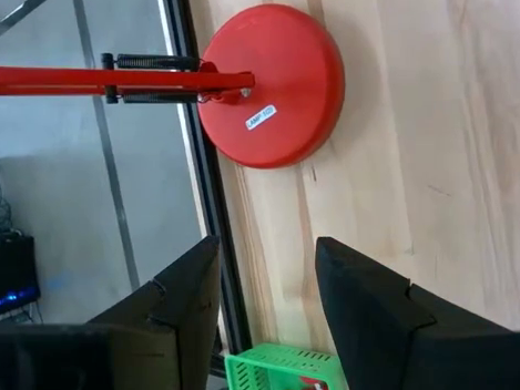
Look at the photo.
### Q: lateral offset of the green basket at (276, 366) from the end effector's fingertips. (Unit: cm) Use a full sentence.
The lateral move that lines the hand up with the green basket at (276, 366) is 2.2cm right.

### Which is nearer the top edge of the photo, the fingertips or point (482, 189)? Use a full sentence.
Point (482, 189) is closer to the top edge than the fingertips.

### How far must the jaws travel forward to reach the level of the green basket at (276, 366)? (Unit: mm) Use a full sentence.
The green basket at (276, 366) lies ahead of the gripper tips, along the gripper axis, by 161mm.

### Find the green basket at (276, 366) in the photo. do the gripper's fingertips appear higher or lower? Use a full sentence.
In the photo, the gripper's fingertips appear higher than the green basket at (276, 366).

